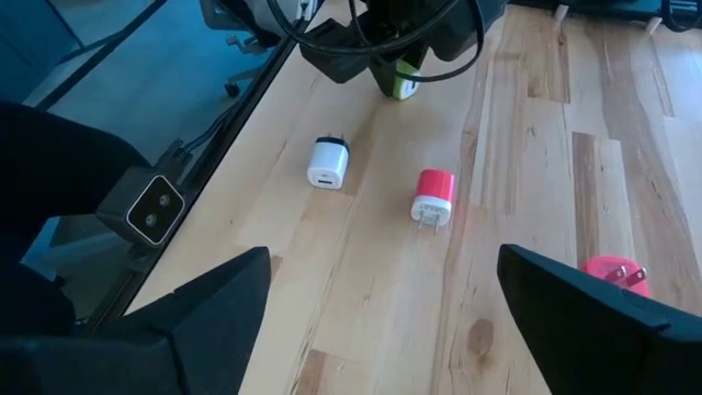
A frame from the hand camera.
Question: If I want the fingers aimed exactly at the green adapter at (404,85), how do I shift them without going forward, in centimeters? Leave out the unit. Positive means left and down.
Answer: [-3.6, -3.6]

Question: How far should the end effector advance along its axis to be level with the green adapter at (404,85), in centimeters? Leave out the unit.
Answer: 28.5

